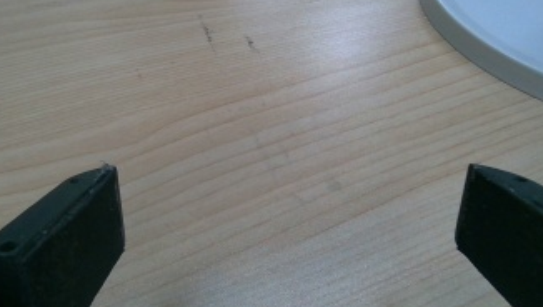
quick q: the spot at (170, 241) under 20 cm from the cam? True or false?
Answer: true
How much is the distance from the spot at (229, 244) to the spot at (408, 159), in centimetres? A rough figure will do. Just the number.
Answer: 8
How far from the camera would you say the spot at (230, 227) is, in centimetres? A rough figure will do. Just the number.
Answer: 14
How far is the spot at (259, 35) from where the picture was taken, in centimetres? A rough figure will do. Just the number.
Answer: 21
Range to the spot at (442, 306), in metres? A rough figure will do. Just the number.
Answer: 0.12
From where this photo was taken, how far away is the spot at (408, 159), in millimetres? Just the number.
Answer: 158
